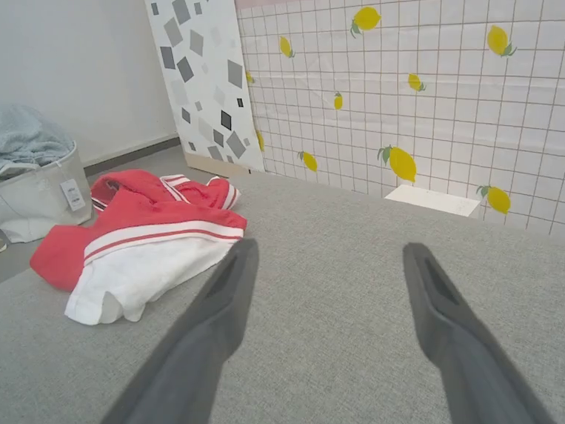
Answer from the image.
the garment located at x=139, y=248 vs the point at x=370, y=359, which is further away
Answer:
the garment located at x=139, y=248
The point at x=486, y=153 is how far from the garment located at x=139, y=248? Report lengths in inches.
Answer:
30.3 in
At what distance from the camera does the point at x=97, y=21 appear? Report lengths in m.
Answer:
1.791 m
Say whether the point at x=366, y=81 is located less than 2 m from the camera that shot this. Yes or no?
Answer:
yes
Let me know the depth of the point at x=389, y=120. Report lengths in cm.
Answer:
94.3 cm
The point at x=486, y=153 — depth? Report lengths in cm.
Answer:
80.2 cm
